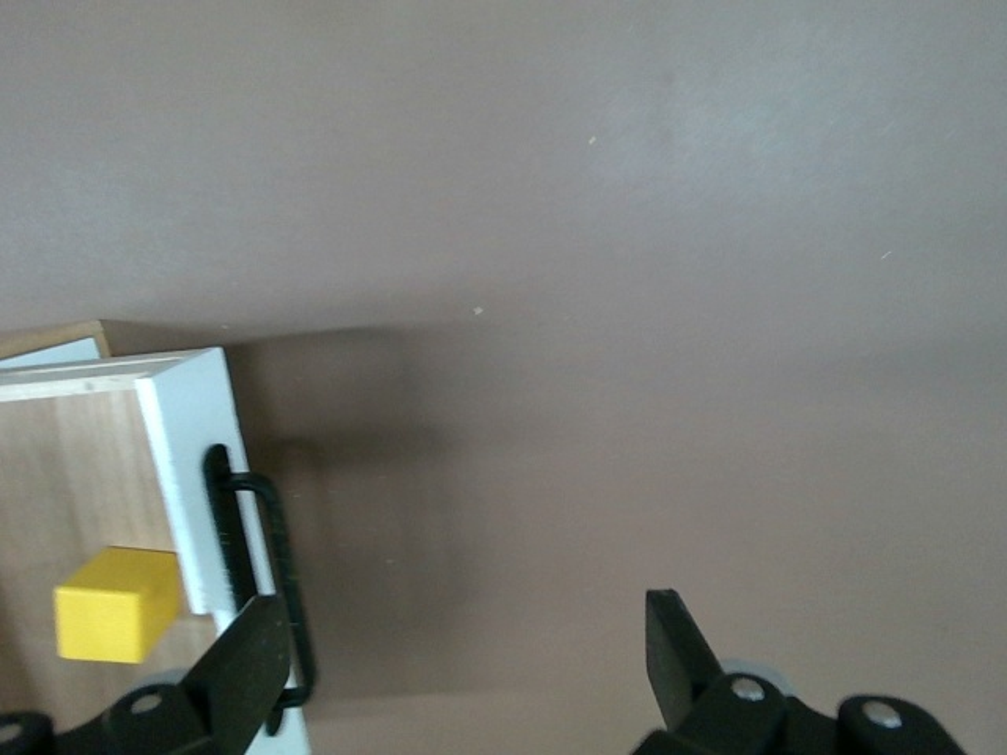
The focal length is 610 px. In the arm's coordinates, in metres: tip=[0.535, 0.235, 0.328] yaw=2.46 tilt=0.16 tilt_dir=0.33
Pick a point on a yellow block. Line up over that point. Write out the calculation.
Yellow block: at (117, 606)
Spot straight below the gripper: (523, 351)
Gap right in the image ≈ -0.248 m
Gap up in the image ≈ -0.129 m
Image right, in the arm's axes = (cos(yaw), sin(yaw)) = (cos(2.46), sin(2.46)) = (-0.777, 0.630)
Image up, in the arm's axes = (-sin(yaw), cos(yaw)) = (-0.630, -0.777)
Move = gap right · image right + gap up · image up = -0.248 · (-0.777, 0.630) + (-0.129) · (-0.630, -0.777) = (0.274, -0.056) m
Goal = tip + move = (0.535, 0.235) + (0.274, -0.056) = (0.809, 0.179) m
Distance to move = √(0.274² + (-0.056)²) = 0.280 m
Lined up before moving (within 0.02 m)? 0.280 ≥ 0.02, so no
